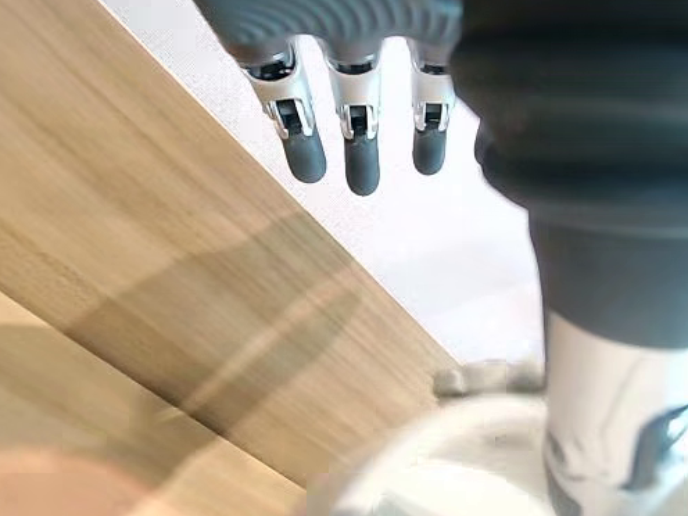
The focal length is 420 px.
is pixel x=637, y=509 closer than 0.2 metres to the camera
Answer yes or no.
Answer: Yes.
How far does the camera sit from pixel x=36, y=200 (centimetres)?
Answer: 10.5 centimetres.
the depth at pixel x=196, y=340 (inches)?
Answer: 4.9 inches.
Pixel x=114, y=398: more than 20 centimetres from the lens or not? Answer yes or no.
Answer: No.
